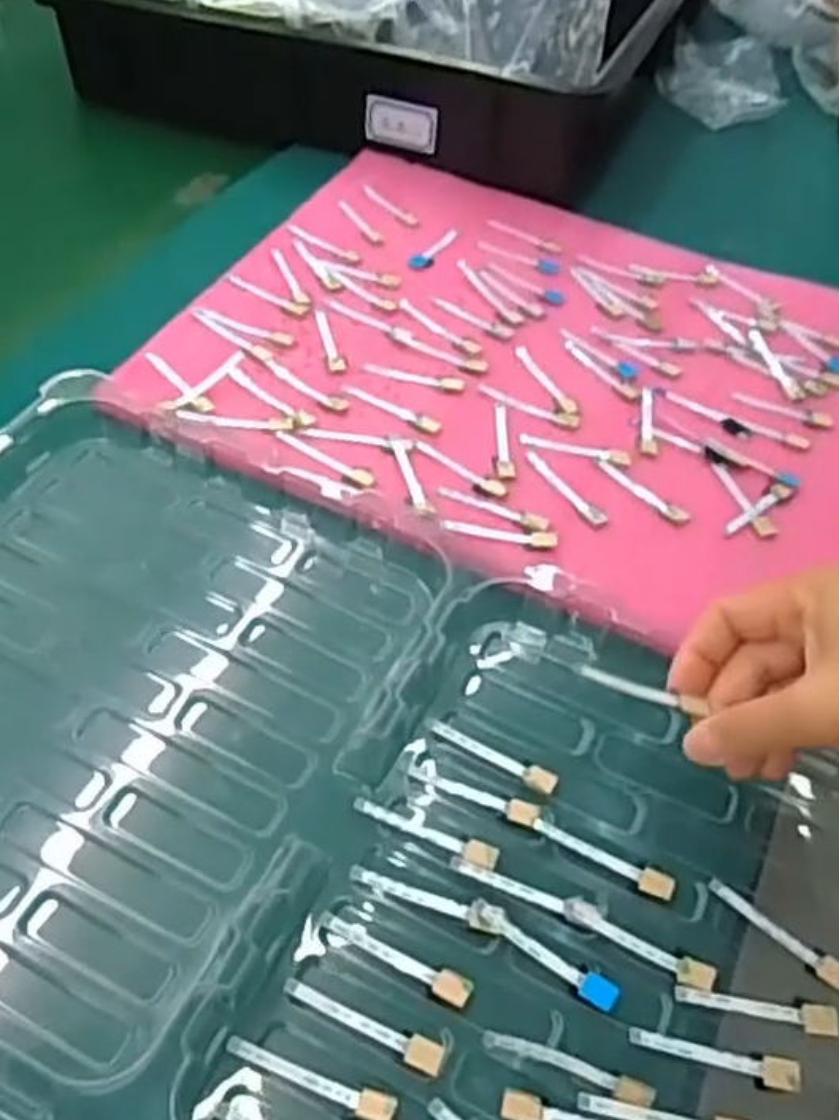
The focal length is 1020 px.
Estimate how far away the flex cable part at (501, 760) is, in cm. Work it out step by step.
Edges: (429, 729), (556, 789)
Actual span ~ 5.9 cm
Span in pixels = sqrt((556 - 429)**2 + (789 - 729)**2) = 140 px
Distance from the camera = focal length * actual span / span in pixels = 1020 * 5.9 / 140 = 43.0 cm
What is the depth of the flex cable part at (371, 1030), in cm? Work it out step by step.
Edges: (285, 987), (444, 1066)
Actual span ~ 6.2 cm
Span in pixels = sqrt((444 - 285)**2 + (1066 - 987)**2) = 178 px
Distance from the camera = focal length * actual span / span in pixels = 1020 * 6.2 / 178 = 35.5 cm
